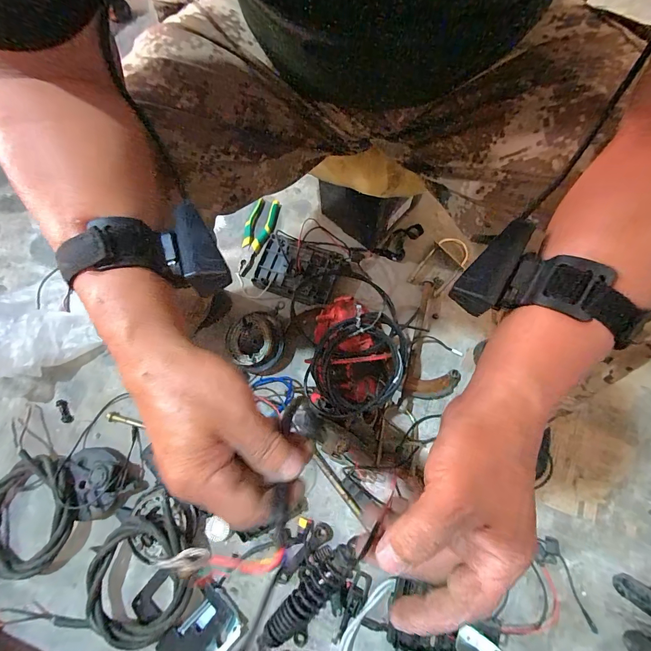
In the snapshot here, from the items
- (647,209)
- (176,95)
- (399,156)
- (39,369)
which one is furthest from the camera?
(39,369)

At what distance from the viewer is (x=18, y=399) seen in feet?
2.294

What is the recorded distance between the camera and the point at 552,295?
0.705 feet

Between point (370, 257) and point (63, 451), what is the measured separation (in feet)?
2.436

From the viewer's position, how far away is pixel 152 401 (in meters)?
0.202

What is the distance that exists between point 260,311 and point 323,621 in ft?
1.853

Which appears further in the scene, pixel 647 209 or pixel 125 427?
pixel 125 427

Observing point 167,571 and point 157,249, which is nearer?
point 157,249

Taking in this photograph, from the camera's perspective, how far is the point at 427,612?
0.194 meters

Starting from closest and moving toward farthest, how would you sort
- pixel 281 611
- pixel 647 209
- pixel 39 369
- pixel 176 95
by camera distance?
pixel 647 209, pixel 176 95, pixel 281 611, pixel 39 369

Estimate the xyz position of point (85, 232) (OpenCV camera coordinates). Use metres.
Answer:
(-0.151, -0.058, 0.216)

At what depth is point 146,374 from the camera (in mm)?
204

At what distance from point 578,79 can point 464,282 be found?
8.55 inches

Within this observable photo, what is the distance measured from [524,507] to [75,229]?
31.5cm

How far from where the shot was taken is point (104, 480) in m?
0.601

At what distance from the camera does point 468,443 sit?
19.6cm

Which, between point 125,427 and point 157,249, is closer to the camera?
point 157,249

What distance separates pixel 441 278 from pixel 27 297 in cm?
89.5

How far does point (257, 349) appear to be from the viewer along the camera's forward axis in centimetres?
68.8

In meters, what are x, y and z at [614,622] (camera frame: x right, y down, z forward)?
(0.480, 0.494, 0.571)

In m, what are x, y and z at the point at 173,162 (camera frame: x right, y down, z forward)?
(-0.140, -0.151, 0.318)

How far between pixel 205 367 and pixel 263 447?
0.062 meters

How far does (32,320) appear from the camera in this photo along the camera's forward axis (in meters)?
0.661
